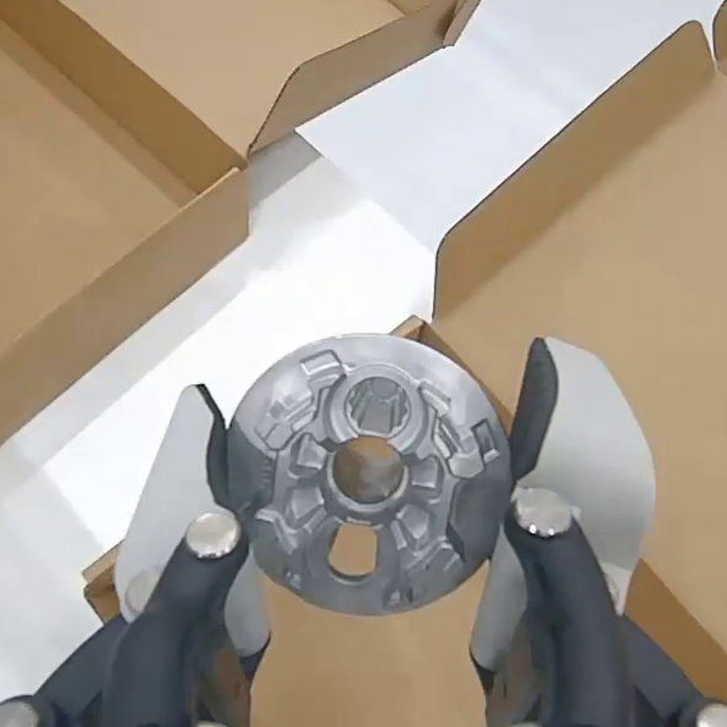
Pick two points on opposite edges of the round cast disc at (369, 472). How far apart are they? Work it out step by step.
Physical span ≈ 5.4 cm
Opposite edges: (357, 336), (382, 613)
Apparent span = √((382 - 357)² + (613 - 336)²) = 278 px
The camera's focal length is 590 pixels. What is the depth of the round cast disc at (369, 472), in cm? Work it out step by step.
Distance from the camera = focal length × physical span / apparent span = 590 × 5.4 / 278 = 11.5 cm
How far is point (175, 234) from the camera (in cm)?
32.7
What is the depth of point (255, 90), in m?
0.375
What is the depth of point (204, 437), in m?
0.105
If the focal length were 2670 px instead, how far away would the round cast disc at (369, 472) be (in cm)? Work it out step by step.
Distance from the camera = focal length × physical span / apparent span = 2670 × 5.4 / 278 = 51.9 cm
